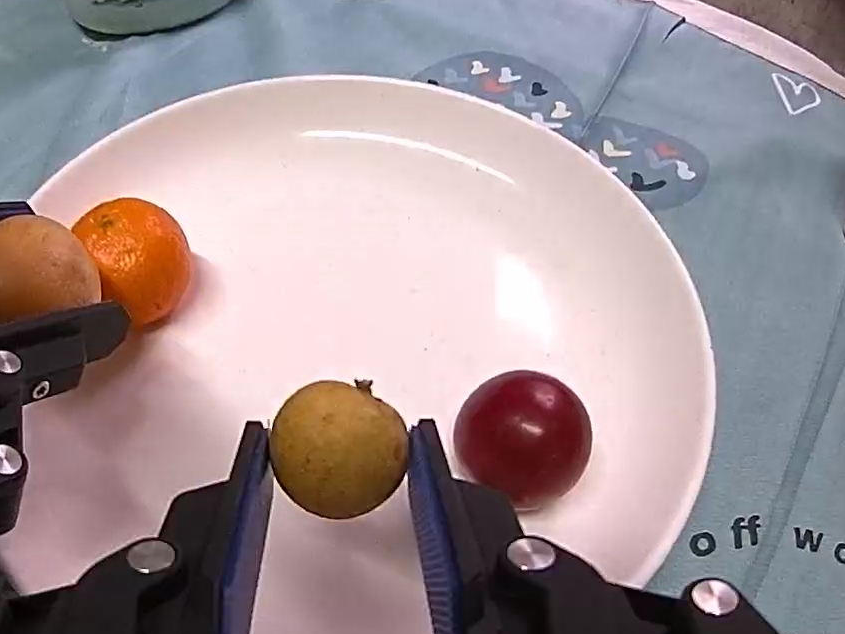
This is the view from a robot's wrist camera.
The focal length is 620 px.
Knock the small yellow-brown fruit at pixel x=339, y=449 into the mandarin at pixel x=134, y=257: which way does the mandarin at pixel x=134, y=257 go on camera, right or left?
left
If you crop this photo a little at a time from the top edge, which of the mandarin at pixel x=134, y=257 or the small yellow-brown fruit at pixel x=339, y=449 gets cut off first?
the mandarin
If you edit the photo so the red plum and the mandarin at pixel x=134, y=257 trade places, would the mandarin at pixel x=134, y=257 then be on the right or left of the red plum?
right
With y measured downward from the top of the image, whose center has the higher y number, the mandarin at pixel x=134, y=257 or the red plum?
the red plum
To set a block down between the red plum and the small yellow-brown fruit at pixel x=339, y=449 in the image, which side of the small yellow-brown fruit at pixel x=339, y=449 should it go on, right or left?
right
